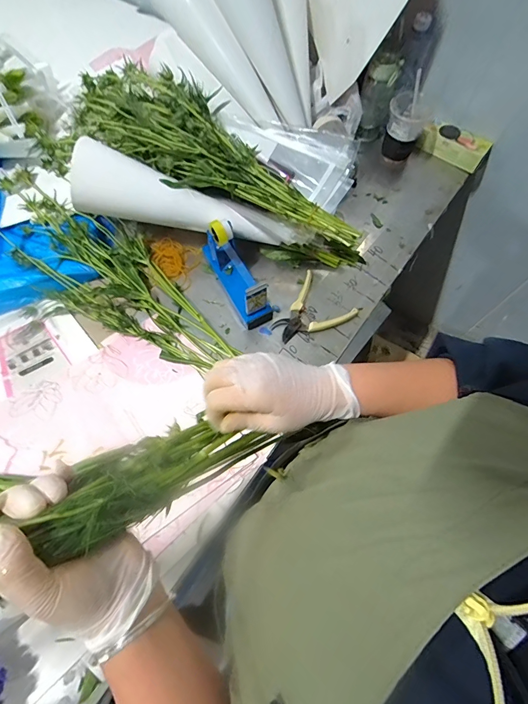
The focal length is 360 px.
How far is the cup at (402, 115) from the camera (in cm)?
77.8
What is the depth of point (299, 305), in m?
0.698
